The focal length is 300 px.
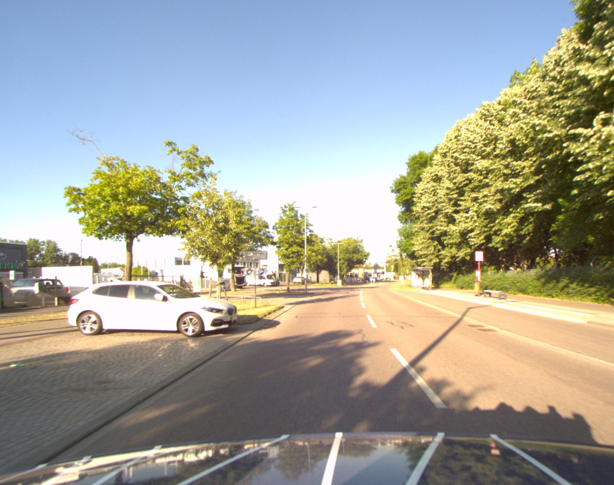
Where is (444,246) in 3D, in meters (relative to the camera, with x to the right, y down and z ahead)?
(16.39, 0.43, 34.33)

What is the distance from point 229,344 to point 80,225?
11931 millimetres

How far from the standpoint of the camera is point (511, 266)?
26.9 metres

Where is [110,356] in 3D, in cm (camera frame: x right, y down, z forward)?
(-421, 249, 679)

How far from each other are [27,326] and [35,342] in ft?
11.9

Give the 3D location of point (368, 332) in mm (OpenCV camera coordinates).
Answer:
(1911, 2723, 8710)

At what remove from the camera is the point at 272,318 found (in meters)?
12.8

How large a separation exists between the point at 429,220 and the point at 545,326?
22.8 metres

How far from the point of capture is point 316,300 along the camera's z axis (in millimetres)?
21917

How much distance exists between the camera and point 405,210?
42999 mm

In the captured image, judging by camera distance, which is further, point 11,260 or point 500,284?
point 11,260

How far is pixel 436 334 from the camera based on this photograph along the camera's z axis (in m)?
8.25

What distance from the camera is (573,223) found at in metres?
13.2

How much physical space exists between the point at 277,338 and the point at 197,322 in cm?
218

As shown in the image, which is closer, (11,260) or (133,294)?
(133,294)

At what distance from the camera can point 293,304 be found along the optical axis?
18.8 metres

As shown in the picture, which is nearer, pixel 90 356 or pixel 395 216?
pixel 90 356

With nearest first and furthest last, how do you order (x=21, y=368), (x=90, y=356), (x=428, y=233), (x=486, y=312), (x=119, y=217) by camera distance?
(x=21, y=368)
(x=90, y=356)
(x=486, y=312)
(x=119, y=217)
(x=428, y=233)

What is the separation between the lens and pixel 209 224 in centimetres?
1339

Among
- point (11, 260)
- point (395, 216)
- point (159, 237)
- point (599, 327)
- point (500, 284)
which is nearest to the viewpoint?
point (599, 327)

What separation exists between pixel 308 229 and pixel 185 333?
1054 inches

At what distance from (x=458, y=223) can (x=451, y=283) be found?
28.3ft

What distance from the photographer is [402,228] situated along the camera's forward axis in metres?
40.9
